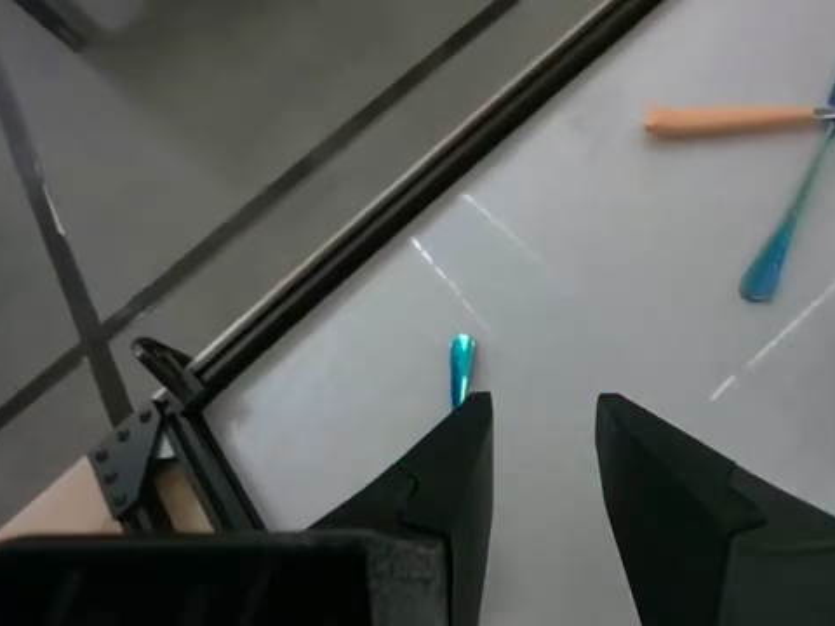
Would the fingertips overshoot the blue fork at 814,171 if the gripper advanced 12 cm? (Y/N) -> N
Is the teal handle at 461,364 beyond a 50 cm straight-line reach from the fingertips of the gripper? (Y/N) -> N
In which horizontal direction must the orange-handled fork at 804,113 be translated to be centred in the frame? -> left
